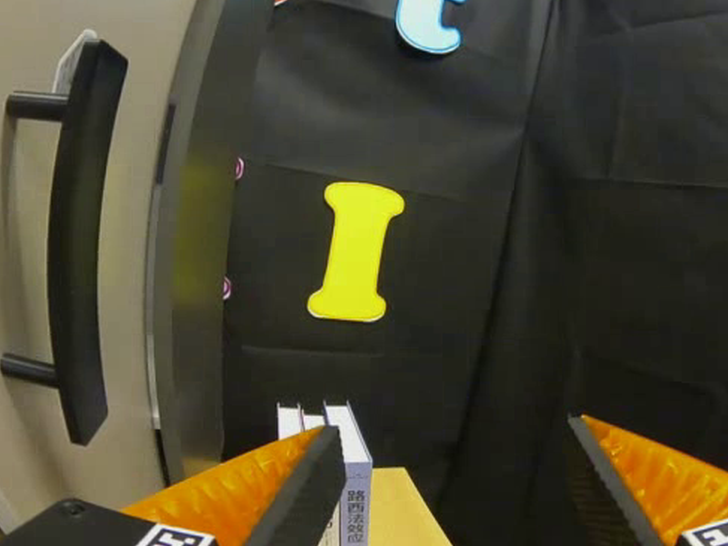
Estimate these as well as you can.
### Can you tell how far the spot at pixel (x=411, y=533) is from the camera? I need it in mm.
The spot at pixel (x=411, y=533) sits about 686 mm away.

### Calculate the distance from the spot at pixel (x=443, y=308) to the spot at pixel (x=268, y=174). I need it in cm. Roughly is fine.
Roughly 55 cm in a straight line.

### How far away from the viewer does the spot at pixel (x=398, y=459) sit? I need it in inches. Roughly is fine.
Close to 48 in.

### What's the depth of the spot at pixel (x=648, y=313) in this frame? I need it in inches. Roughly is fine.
Estimated at 30 in.

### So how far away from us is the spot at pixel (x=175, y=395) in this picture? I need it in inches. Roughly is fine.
Its depth is about 15 in.

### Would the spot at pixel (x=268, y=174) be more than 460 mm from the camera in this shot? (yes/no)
Yes.

